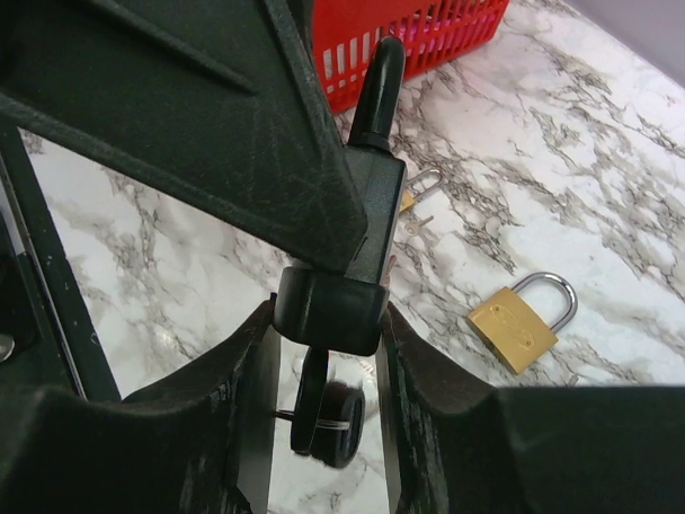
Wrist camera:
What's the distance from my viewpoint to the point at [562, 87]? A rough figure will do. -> 0.53 meters.
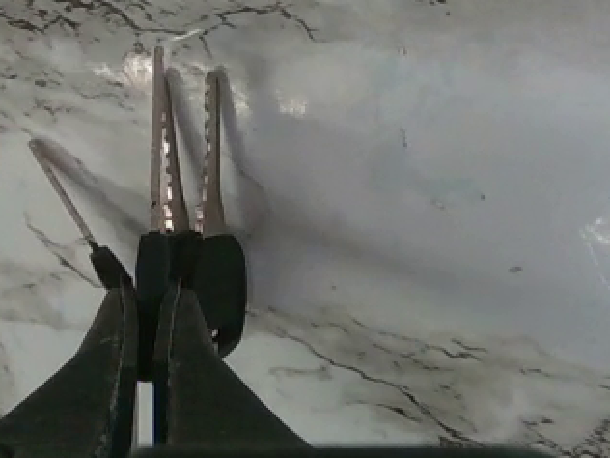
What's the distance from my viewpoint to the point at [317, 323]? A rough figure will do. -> 0.19 meters.
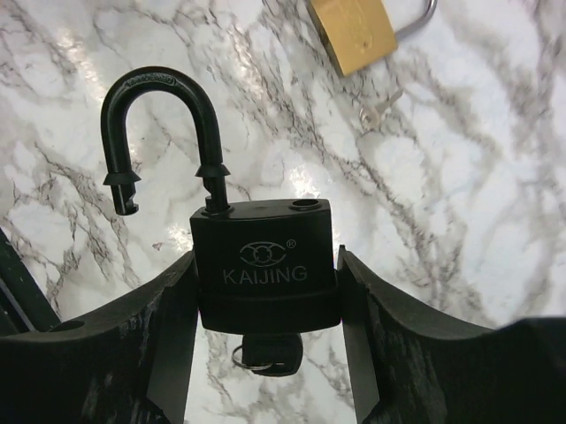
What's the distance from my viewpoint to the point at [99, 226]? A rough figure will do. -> 0.29 meters.
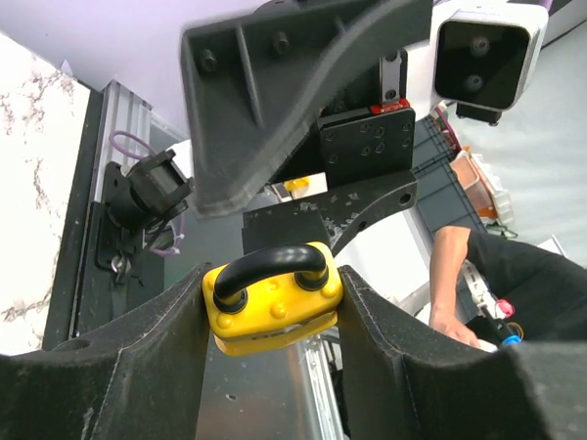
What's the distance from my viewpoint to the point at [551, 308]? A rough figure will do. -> 0.91 meters.
